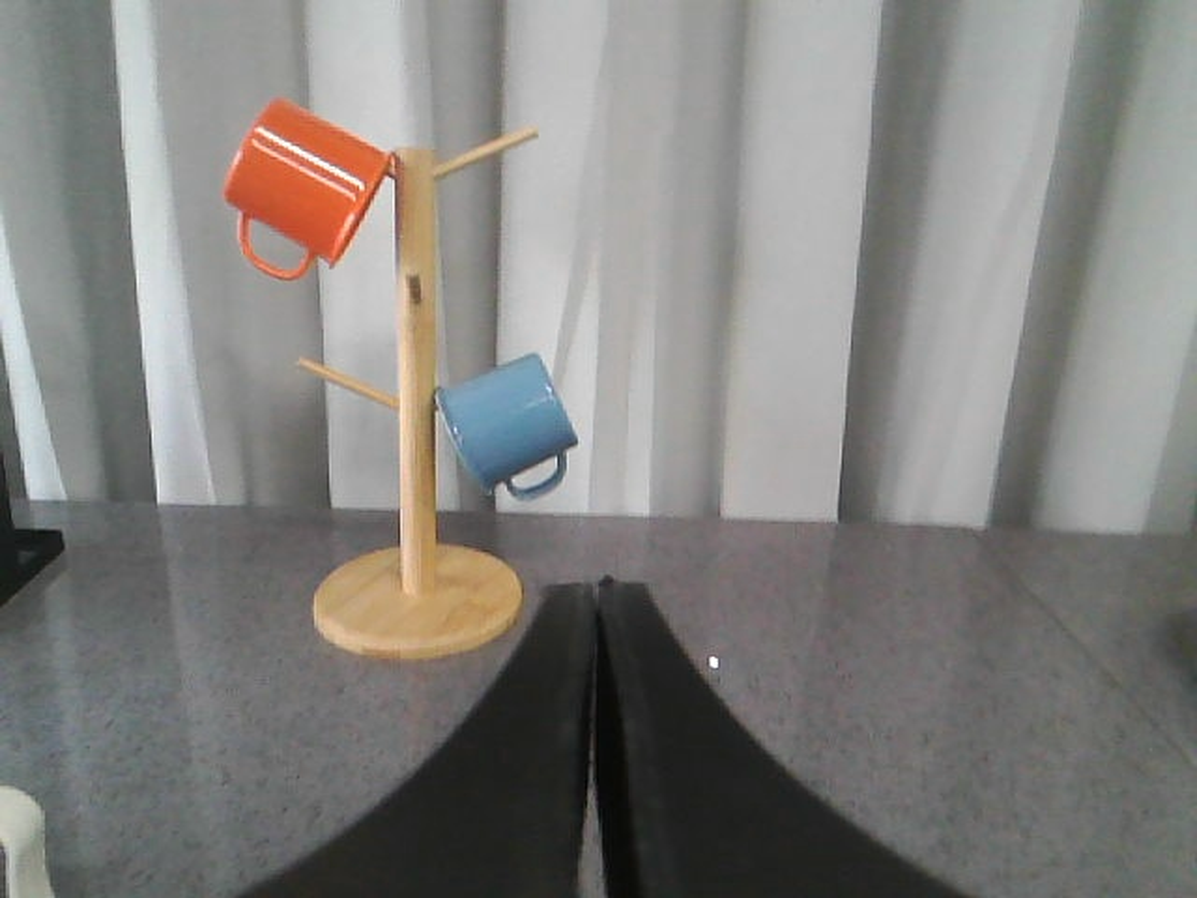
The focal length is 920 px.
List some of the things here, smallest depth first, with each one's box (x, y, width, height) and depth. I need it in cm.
- orange mug: [224, 99, 169, 182]; 48.9 cm
- blue mug: [436, 354, 142, 146]; 54.7 cm
- wooden mug rack: [299, 129, 238, 530]; 59.5 cm
- white curtain: [0, 0, 1197, 531]; 69.7 cm

